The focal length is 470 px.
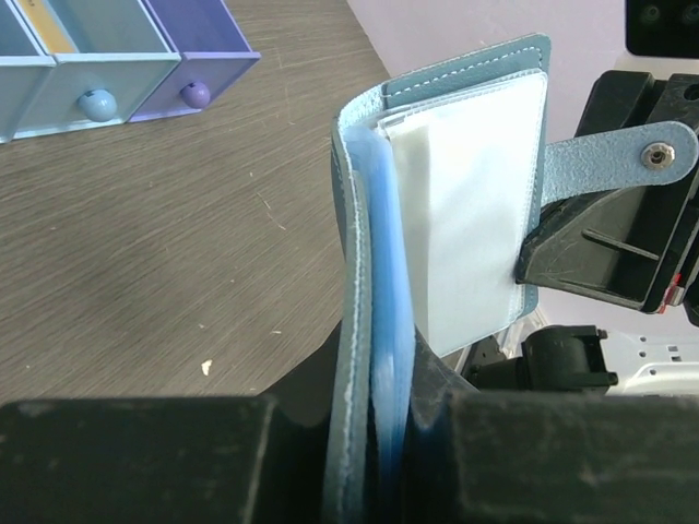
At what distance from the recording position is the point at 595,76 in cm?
59.2

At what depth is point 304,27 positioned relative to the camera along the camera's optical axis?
0.56 metres

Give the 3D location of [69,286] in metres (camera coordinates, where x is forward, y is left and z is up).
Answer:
(0.271, 0.154, -0.014)

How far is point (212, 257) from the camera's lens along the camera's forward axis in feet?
1.14

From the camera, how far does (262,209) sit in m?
0.40

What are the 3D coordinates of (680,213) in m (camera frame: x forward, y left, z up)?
(0.185, -0.138, 0.020)

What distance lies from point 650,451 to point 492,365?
0.52 m

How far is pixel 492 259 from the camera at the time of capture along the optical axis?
159 mm

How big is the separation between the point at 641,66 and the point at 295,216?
0.947 feet

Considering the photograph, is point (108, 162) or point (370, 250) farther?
point (108, 162)

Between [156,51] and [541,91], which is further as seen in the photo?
[156,51]

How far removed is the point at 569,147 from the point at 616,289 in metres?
0.07

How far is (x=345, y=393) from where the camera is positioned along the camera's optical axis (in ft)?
0.24

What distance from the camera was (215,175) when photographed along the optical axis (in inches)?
14.87

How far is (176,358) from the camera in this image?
0.30 meters

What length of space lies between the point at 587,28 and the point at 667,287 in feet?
1.70

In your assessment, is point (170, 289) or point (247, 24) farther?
point (247, 24)

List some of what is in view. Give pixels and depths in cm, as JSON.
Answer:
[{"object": "whitish card", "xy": [469, 209], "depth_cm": 14.4}]
